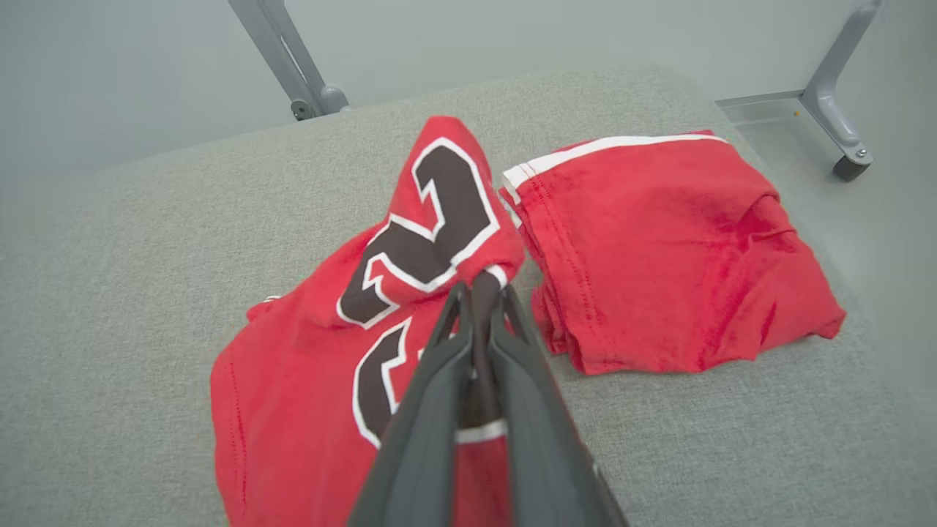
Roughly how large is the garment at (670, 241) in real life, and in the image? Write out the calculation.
Physical span ≈ 14.9 cm
Edge pixels: (643, 137), (704, 369)
Span in the image = √((704 - 643)² + (369 - 137)²) = 240 px
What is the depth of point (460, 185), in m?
0.106
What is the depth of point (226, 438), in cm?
18.6
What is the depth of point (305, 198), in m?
0.312
